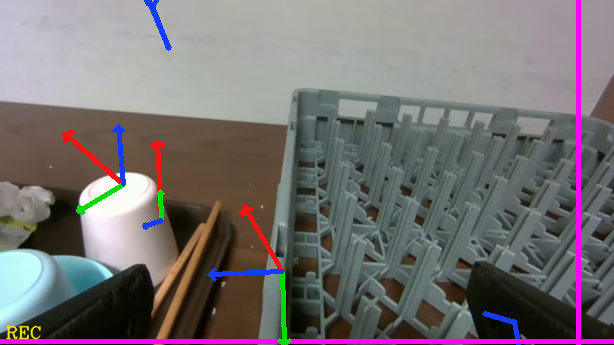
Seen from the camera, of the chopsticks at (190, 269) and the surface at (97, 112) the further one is the surface at (97, 112).
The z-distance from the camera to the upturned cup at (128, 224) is 24 cm.
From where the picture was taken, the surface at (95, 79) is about 57 cm away.
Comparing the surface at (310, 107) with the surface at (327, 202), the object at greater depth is the surface at (310, 107).
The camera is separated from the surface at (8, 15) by 52 cm.
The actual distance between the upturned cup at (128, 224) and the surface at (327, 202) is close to 22 cm.
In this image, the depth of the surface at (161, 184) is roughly 41 cm.
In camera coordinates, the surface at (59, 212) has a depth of 34 cm.
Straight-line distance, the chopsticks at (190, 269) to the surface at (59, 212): 18 cm.
